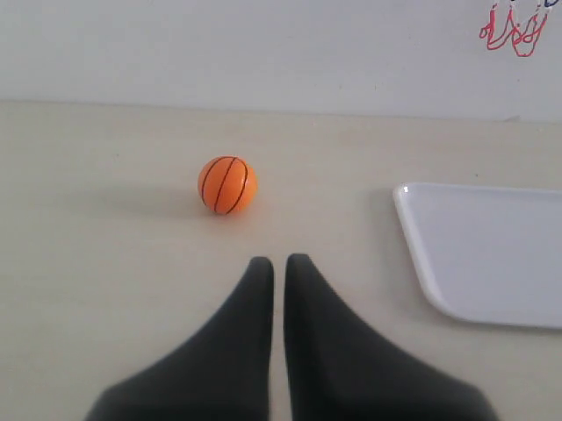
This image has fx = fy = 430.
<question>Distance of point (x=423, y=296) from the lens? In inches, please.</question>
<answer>14.7in</answer>
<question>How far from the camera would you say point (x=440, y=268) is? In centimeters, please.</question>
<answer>40.1cm</answer>
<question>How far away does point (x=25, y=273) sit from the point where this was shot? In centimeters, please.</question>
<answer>38.1cm</answer>
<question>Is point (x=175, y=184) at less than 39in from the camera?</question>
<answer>yes</answer>
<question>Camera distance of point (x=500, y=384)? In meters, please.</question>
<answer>0.306m</answer>
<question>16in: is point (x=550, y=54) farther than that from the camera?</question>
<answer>yes</answer>
